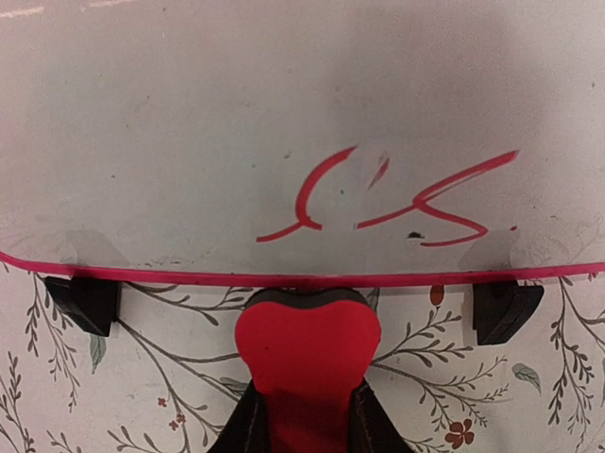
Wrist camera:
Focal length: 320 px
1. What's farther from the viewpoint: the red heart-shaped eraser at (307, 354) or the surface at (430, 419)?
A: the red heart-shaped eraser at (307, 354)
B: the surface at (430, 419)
B: the surface at (430, 419)
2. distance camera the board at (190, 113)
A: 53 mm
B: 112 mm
A: 53 mm
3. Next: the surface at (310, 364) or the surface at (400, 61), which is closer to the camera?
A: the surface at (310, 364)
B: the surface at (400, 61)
B: the surface at (400, 61)
